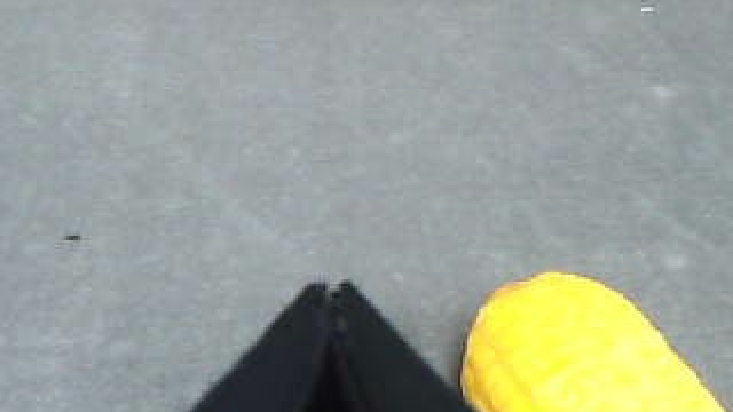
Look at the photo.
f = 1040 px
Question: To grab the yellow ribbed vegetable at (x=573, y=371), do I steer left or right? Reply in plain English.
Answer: The side of the gripper that the yellow ribbed vegetable at (x=573, y=371) is on is the right.

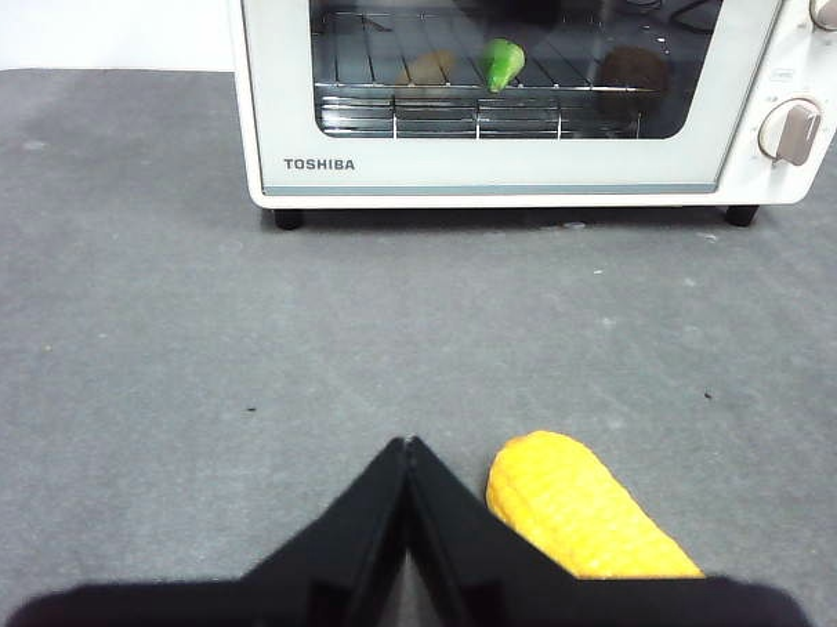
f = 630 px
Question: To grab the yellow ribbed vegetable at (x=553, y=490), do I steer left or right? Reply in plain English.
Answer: The side of the gripper that the yellow ribbed vegetable at (x=553, y=490) is on is the right.

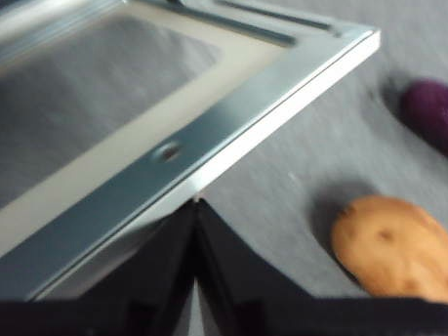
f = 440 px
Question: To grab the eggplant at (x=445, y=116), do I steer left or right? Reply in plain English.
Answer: The side of the gripper that the eggplant at (x=445, y=116) is on is the right.

